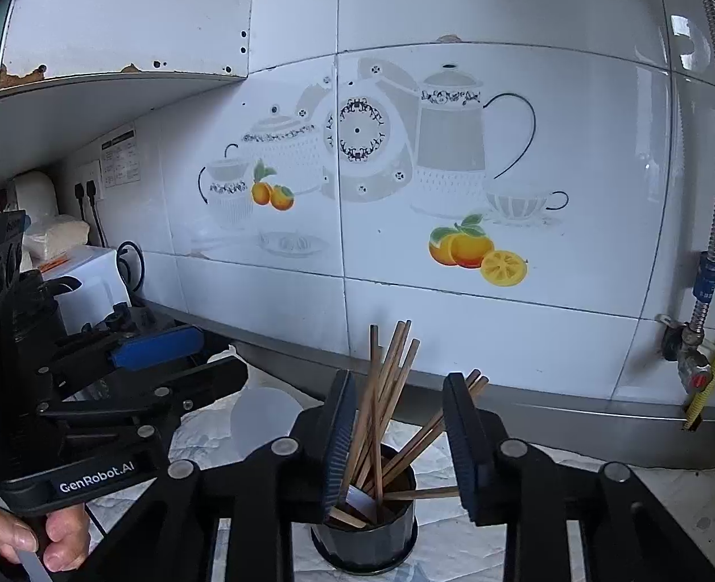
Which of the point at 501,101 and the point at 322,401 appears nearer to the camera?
the point at 501,101

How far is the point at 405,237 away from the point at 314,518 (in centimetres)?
30.6

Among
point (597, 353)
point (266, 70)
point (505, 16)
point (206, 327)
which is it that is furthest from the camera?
point (206, 327)

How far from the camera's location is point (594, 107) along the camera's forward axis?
21.7 cm

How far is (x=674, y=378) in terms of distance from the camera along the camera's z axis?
0.26 m

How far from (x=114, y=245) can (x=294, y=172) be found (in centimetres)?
53.8

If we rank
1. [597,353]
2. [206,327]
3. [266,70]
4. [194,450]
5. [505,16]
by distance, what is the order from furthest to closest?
[206,327], [194,450], [266,70], [597,353], [505,16]

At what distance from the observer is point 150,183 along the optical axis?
0.49 metres

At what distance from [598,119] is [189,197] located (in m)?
0.51

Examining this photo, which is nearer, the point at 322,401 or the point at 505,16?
the point at 505,16

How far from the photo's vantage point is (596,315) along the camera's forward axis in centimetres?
28.6

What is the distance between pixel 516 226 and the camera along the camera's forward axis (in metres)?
0.29

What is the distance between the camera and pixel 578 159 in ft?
0.80

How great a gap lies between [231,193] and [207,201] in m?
0.05

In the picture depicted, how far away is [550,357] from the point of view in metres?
0.33

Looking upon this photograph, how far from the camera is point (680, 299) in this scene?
23.5 cm

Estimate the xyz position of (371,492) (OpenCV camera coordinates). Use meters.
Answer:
(0.009, 0.186, 0.285)

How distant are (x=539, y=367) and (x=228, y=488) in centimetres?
35.5

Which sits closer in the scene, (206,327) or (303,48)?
(303,48)

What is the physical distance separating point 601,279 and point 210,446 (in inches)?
20.56

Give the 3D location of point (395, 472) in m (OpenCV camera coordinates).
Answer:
(0.030, 0.161, 0.280)

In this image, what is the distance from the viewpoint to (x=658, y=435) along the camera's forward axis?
265mm

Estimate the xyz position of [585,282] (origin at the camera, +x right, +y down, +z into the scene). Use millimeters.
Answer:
(214, -8, 281)
